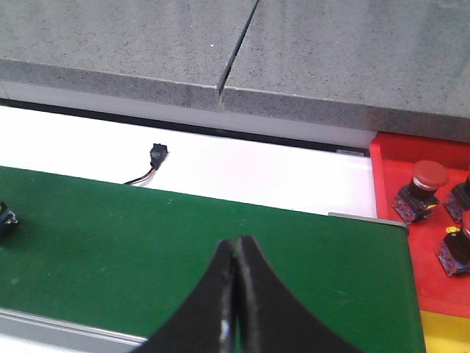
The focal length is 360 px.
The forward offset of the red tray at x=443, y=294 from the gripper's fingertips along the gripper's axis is 21.6 cm.
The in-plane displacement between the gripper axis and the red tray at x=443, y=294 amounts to 21.6 cm right and 18.7 cm down.
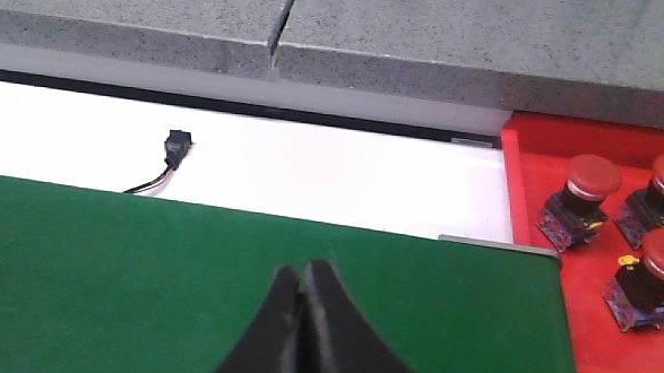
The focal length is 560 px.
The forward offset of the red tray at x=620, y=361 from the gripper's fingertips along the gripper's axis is 21.4 cm.
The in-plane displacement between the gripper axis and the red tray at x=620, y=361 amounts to 21.5 cm right and 19.5 cm down.
